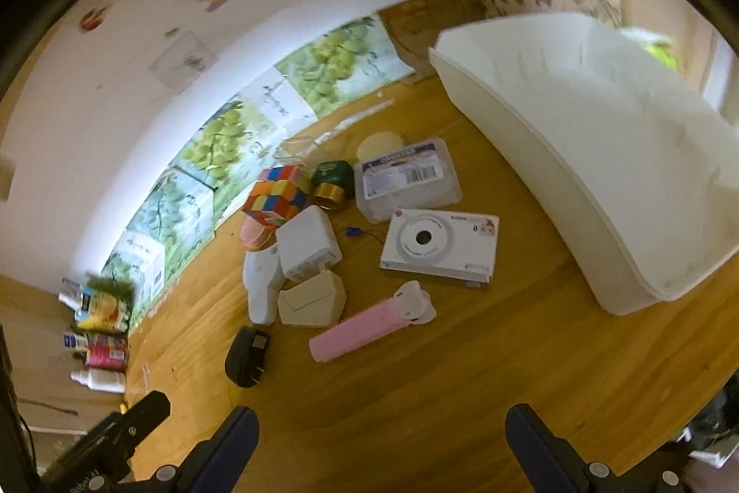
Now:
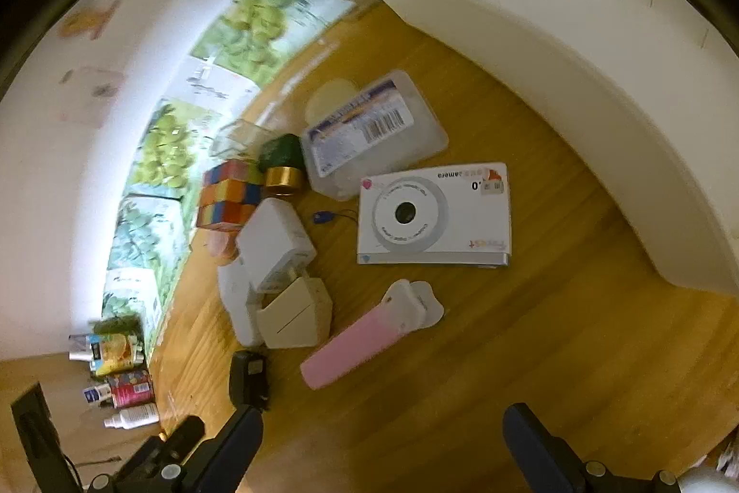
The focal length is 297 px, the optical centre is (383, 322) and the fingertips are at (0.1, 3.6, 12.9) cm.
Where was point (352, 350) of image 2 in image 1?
[362, 330]
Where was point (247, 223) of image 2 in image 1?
[289, 220]
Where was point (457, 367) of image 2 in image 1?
[439, 359]
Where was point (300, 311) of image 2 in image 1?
[322, 296]
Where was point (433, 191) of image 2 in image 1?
[445, 226]
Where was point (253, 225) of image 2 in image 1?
[295, 223]
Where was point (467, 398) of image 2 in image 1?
[443, 385]
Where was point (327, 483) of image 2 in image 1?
[300, 459]
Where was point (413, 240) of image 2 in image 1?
[426, 256]
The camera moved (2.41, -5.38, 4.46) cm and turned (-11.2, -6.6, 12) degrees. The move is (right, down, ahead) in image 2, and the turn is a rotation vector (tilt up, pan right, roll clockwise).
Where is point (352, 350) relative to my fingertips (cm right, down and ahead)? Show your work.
Same point in image 1: (362, 330)
Lens distortion: small
With the camera's turn undone = (362, 330) rotated by (11.2, 6.6, -12) degrees = (392, 273)
Parallax in y = 273 - 350 = -77 px
Pixels from centre = 273 - 322 = -49 px
Depth = (focal length * move down - pixels from centre * move ahead) / parallax = (297 * (-5.38) - (-49) * 4.46) / (-77) = (-1597.86 - (-218.54)) / (-77) = -1379.32 / (-77) = 17.9 cm
Right of the camera = (x - centre x) * depth / focal length = (352 - 383) * 17.9 / 297 = -1.9 cm
Down from the camera = (y - centre y) * depth / focal length = (350 - 322) * 17.9 / 297 = 1.7 cm
Offset = (right, down, depth) - fingertips = (-1.9, 1.7, 17.9) - (0.1, 3.6, 12.9) = (-2.0, -1.9, 5.0) cm
Would closing now pinch that exact spot? no
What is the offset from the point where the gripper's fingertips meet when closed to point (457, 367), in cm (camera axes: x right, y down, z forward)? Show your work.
Same point in image 1: (439, 359)
Lens distortion: small
With the camera's turn undone = (439, 359) rotated by (11.2, 6.6, -12) degrees = (476, 285)
Parallax in y = 285 - 367 = -82 px
Pixels from centre = 285 - 322 = -37 px
Depth = (focal length * move down - pixels from centre * move ahead) / parallax = (297 * (-5.38) - (-37) * 4.46) / (-82) = (-1597.86 - (-165.02)) / (-82) = -1432.84 / (-82) = 17.5 cm
Right of the camera ≈ 4.5 cm
Down from the camera ≈ 2.8 cm
Offset = (right, down, depth) - fingertips = (4.5, 2.8, 17.5) - (0.1, 3.6, 12.9) = (4.4, -0.8, 4.6) cm
Would closing now pinch that exact spot? no
